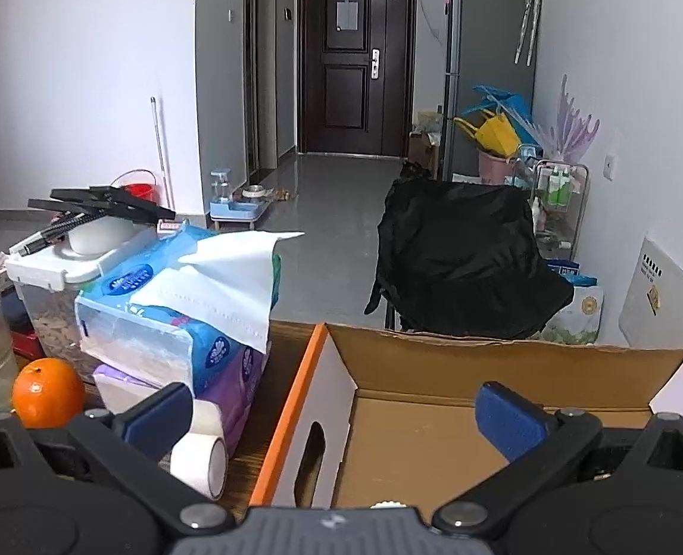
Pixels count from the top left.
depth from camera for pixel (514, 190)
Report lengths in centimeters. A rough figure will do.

134 cm.

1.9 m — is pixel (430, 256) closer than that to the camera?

Yes.

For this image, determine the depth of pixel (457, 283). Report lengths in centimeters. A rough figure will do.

134 cm.

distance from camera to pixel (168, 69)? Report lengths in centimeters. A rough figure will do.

224 cm.

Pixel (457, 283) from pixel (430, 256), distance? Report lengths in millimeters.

115 mm.

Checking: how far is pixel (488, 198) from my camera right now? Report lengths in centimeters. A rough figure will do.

135 cm.

